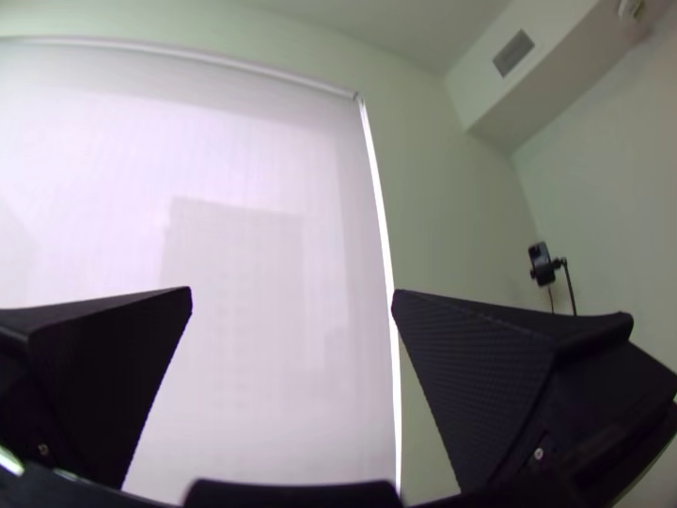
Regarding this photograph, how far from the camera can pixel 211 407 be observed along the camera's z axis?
0.55 metres

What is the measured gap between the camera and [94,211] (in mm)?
548

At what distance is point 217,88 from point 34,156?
22.18 inches

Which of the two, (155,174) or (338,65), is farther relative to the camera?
(338,65)

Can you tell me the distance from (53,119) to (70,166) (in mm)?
181

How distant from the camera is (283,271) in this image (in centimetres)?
72.5

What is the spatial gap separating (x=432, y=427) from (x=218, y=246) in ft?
2.41

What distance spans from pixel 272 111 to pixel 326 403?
798 mm

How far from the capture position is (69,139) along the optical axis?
1.800 ft

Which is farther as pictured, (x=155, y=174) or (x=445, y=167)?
(x=445, y=167)

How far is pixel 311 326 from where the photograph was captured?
711mm

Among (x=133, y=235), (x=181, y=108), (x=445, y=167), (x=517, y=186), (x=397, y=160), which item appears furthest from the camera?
(x=517, y=186)

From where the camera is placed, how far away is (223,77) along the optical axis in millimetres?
833

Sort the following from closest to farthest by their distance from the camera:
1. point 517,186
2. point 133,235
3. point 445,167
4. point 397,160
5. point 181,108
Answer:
1. point 133,235
2. point 181,108
3. point 397,160
4. point 445,167
5. point 517,186

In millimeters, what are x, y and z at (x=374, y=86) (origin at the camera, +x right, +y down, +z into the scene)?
(162, -661, 1164)

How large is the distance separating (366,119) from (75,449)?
1139mm

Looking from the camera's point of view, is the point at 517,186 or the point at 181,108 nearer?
the point at 181,108

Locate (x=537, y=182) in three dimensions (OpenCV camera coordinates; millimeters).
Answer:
(1057, -329, 1436)

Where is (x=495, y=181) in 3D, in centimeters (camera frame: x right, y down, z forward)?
(75.2, -31.7, 137.0)

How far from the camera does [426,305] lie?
90 mm

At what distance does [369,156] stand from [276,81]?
0.39 metres

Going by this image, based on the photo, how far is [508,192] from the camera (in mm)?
1399

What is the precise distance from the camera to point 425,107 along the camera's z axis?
1290mm
